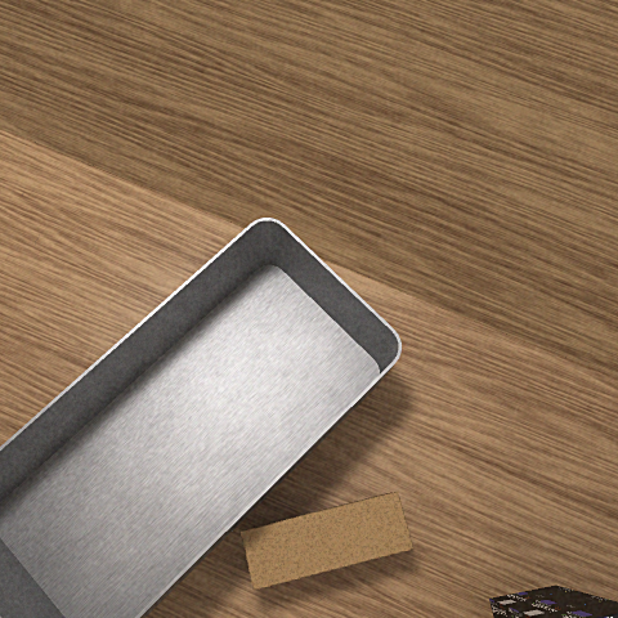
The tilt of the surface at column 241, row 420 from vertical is 90°.
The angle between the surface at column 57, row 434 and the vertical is 0°.
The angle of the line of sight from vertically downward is 16°.
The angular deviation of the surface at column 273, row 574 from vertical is 90°.
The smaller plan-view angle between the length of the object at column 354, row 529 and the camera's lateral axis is 14°.
